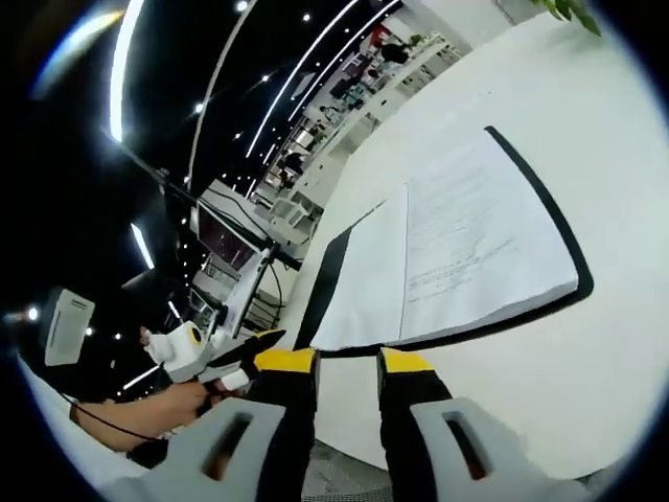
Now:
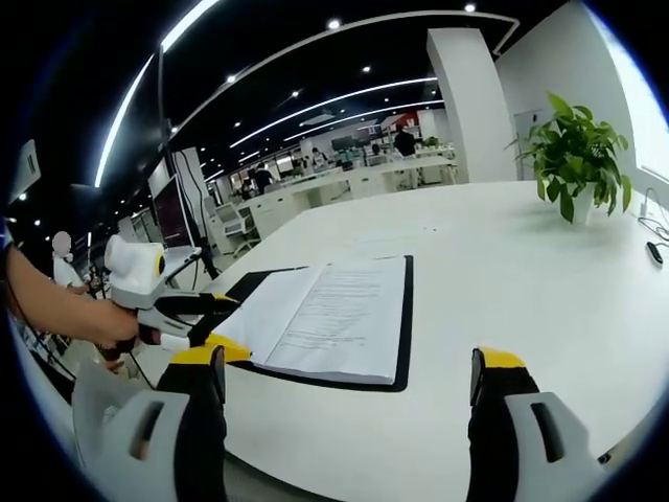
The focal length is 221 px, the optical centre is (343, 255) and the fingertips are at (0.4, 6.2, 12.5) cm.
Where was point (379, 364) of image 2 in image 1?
[554, 266]
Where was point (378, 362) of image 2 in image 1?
[551, 263]
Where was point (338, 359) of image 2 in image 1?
[495, 286]
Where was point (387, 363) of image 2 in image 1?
[561, 259]
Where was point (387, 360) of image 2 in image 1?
[558, 255]
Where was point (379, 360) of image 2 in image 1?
[550, 259]
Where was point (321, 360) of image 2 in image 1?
[473, 298]
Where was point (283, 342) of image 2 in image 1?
[410, 298]
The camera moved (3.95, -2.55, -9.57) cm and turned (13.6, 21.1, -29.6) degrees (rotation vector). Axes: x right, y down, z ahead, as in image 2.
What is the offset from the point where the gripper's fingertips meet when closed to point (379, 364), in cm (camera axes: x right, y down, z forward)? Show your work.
Match in image 1: (554, 266)
Lens distortion: too large to triangulate
Depth ≈ 23.9 cm
Right of the camera ≈ 4.3 cm
Down from the camera ≈ 13.1 cm
Offset = (right, down, depth) - fingertips = (4.3, 13.1, 23.9) - (0.4, 6.2, 12.5) = (3.9, 6.9, 11.4) cm
Between the fingers? no
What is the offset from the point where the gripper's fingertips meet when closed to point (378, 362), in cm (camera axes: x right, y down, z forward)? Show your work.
Match in image 1: (551, 263)
Lens distortion: too large to triangulate
Depth ≈ 24.3 cm
Right of the camera ≈ 4.3 cm
Down from the camera ≈ 12.9 cm
Offset = (right, down, depth) - fingertips = (4.3, 12.9, 24.3) - (0.4, 6.2, 12.5) = (3.9, 6.7, 11.8) cm
Between the fingers? no
